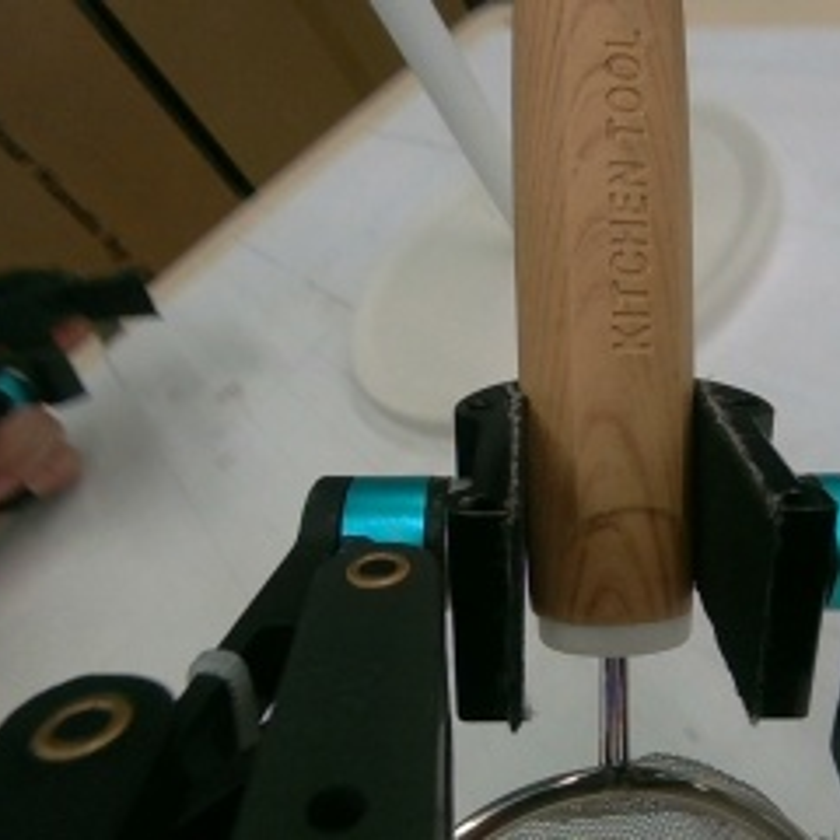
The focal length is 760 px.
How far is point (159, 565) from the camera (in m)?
0.341
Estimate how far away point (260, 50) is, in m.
1.787
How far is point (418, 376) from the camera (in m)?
0.323
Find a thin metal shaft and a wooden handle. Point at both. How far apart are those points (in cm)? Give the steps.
Thin metal shaft: pixel (614, 666), depth ≈ 9.2 cm
Wooden handle: pixel (603, 236), depth ≈ 9.6 cm
Gap across the image ≈ 5.3 cm
Depth gap = 9.6 - 9.2 = 0.4 cm
Straight-line distance = √(gap across the image² + depth gap²) = √(5.3² + 0.4²) = 5.3 cm
